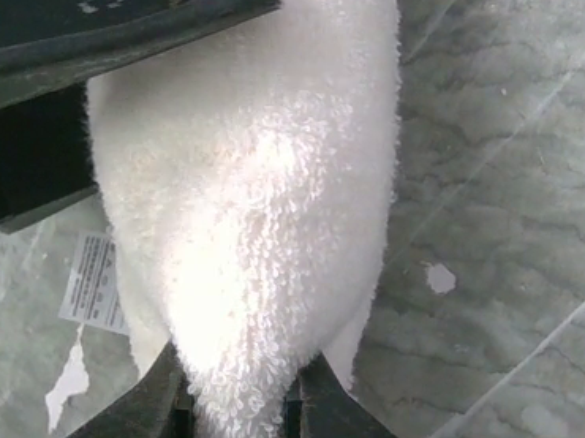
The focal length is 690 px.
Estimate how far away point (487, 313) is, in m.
0.16
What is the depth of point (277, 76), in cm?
12.1
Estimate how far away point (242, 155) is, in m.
0.12
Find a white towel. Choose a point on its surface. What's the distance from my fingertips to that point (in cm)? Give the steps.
Where the fingertips would meet: pixel (256, 353), depth ≈ 14.9 cm
White towel: pixel (244, 127), depth ≈ 11.8 cm
Ahead = object depth - fingertip depth = 11.8 - 14.9 = -3.1 cm
Right of the fingertips ≈ -0.1 cm
Down from the fingertips ≈ -4.3 cm
Total distance = √(ahead² + right² + down²) = √((-3.1)² + (-0.1)² + (-4.3)²) = 5.3 cm
